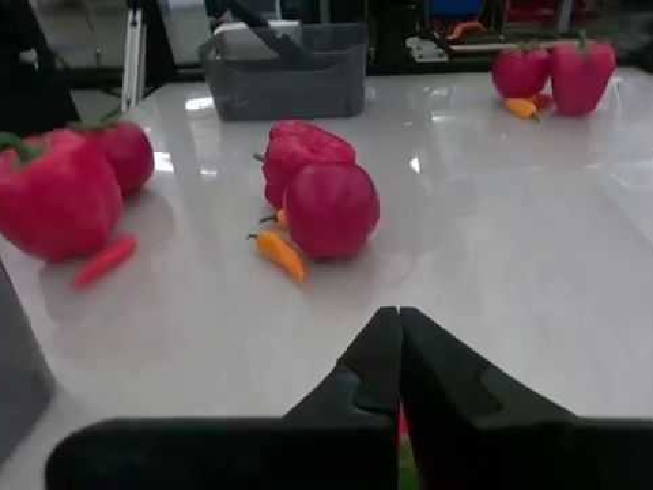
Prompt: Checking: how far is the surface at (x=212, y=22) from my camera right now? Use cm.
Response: 69.7

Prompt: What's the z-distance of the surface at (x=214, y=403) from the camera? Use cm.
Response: 22.5

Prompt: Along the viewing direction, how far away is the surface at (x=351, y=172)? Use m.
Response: 0.296

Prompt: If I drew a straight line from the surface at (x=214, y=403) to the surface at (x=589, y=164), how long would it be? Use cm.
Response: 37.7

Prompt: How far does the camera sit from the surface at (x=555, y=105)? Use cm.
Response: 49.6

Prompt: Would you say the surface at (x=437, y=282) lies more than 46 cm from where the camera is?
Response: Nope

